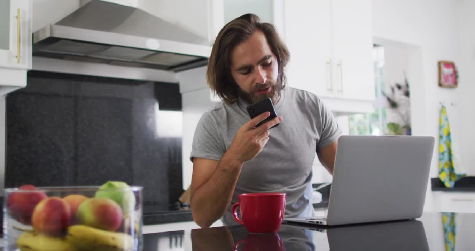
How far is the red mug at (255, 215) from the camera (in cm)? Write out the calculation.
Endpoints: (231, 212), (284, 212)
Real size: about 10.8 cm
Apparent size = 284 - 231 = 53 px
Focal length: about 480 px
Depth = focal length * real size / apparent size = 480 * 10.8 / 53 = 97.8 cm
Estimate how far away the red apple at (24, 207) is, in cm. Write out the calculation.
Endpoints: (34, 186), (15, 219)
Real size: about 4.4 cm
Apparent size = sqrt((34 - 15)^2 + (219 - 186)^2) = 38 px
Depth = focal length * real size / apparent size = 480 * 4.4 / 38 = 55.6 cm
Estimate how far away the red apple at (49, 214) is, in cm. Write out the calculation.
Endpoints: (31, 216), (71, 216)
Real size: about 4.4 cm
Apparent size = 71 - 31 = 40 px
Depth = focal length * real size / apparent size = 480 * 4.4 / 40 = 52.8 cm
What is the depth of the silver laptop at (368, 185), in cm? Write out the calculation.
Endpoints: (284, 218), (419, 217)
Real size: about 30.4 cm
Apparent size = sqrt((419 - 284)^2 + (218 - 217)^2) = 135 px
Depth = focal length * real size / apparent size = 480 * 30.4 / 135 = 108.1 cm
